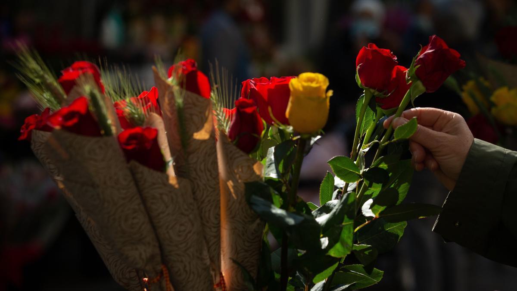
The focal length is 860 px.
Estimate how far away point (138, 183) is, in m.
0.860
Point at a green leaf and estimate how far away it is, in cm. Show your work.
Position in the image: (289, 223)
Edges: (246, 197), (320, 243)
Apparent size = √((320 - 246)² + (243 - 197)²) = 87 px
Actual size ≈ 8.6 cm
Distance = focal length × actual size / apparent size = 860 × 8.6 / 87 = 85.0 cm
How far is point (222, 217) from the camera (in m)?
0.927
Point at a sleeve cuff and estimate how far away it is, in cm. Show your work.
Position in the image: (475, 198)
Edges: (460, 244), (493, 145)
Apparent size = √((493 - 460)² + (244 - 145)²) = 104 px
Actual size ≈ 12.3 cm
Distance = focal length × actual size / apparent size = 860 × 12.3 / 104 = 101.7 cm
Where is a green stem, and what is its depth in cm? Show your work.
Position in the image: (289, 206)
Edges: (280, 289), (300, 138)
Apparent size = √((300 - 280)² + (289 - 138)²) = 152 px
Actual size ≈ 15.8 cm
Distance = focal length × actual size / apparent size = 860 × 15.8 / 152 = 89.4 cm
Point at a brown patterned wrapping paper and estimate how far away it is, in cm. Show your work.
Position in the image: (195, 159)
Edges: (155, 69), (219, 280)
Apparent size = √((219 - 155)² + (280 - 69)²) = 220 px
Actual size ≈ 22.7 cm
Distance = focal length × actual size / apparent size = 860 × 22.7 / 220 = 88.7 cm
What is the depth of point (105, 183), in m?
0.835
